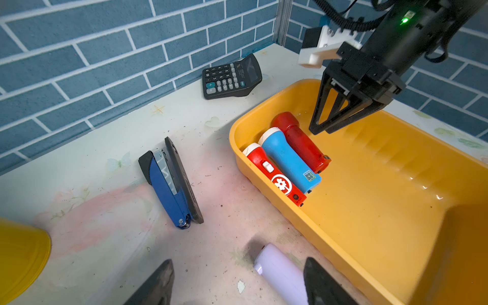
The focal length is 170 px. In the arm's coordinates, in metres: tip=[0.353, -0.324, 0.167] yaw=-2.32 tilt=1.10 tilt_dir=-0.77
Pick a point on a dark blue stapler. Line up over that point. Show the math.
Dark blue stapler: at (169, 182)
Spot straight below the gripper: (235, 280)
Gap right in the picture ≈ -0.102 m
Gap up in the picture ≈ 0.117 m
Picture right, in the arm's axes = (cos(yaw), sin(yaw)) = (cos(-2.32), sin(-2.32)) = (-0.681, -0.732)
Picture up, in the arm's axes = (-sin(yaw), cos(yaw)) = (0.732, -0.681)
Move = gap right * picture right + gap up * picture up = -0.102 * (-0.681, -0.732) + 0.117 * (0.732, -0.681) = (0.155, -0.005) m
Goal = tip + move = (0.353, -0.324) + (0.155, -0.005) = (0.508, -0.329) m
Length of the move = sqrt(0.155^2 + (-0.005)^2) = 0.155 m
Lined up already (within 0.02 m)? 0.155 >= 0.02, so no
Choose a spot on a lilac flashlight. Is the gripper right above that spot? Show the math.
Lilac flashlight: at (279, 274)
Spot straight below the gripper: (235, 280)
Gap right in the picture ≈ 0.051 m
Gap up in the picture ≈ 0.004 m
Picture right, in the arm's axes = (cos(yaw), sin(yaw)) = (cos(-2.32), sin(-2.32)) = (-0.681, -0.732)
Picture up, in the arm's axes = (-sin(yaw), cos(yaw)) = (0.732, -0.681)
Move = gap right * picture right + gap up * picture up = 0.051 * (-0.681, -0.732) + 0.004 * (0.732, -0.681) = (-0.032, -0.040) m
Goal = tip + move = (0.353, -0.324) + (-0.032, -0.040) = (0.321, -0.364) m
Length of the move = sqrt((-0.032)^2 + (-0.040)^2) = 0.051 m
Lined up (within 0.02 m)? 0.051 >= 0.02, so no
